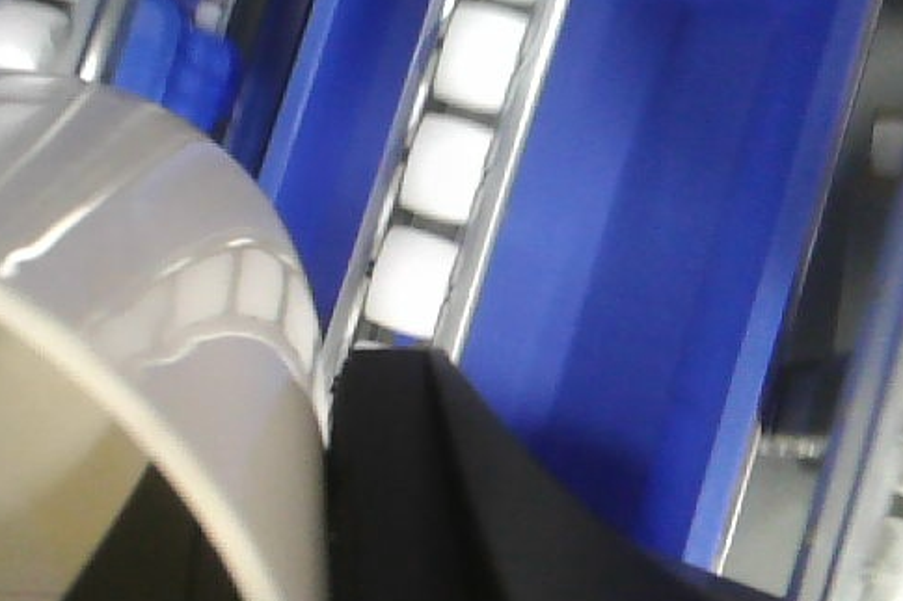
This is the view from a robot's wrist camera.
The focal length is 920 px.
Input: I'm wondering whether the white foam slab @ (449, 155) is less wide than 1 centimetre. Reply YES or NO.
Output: NO
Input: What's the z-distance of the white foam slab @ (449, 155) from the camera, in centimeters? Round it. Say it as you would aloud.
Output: twenty-seven centimetres
